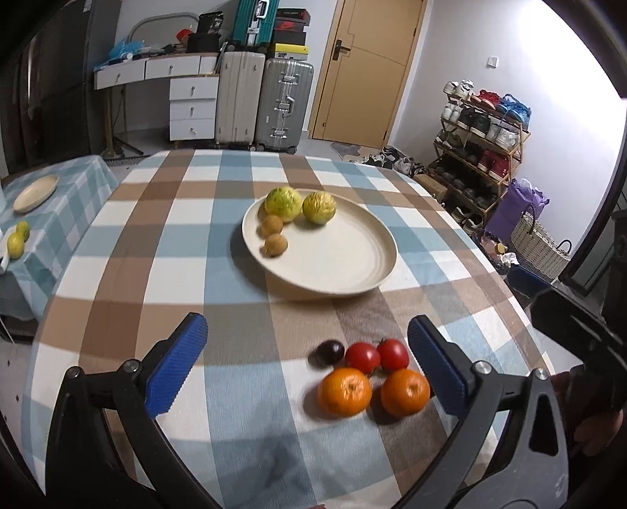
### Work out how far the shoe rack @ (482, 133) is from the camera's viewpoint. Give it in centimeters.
130.5

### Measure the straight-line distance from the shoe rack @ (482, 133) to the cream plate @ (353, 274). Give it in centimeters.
181.8

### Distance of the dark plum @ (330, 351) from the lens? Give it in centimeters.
21.0

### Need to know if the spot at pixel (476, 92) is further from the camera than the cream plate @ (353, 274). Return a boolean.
true

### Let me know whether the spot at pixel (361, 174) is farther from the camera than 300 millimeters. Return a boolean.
true

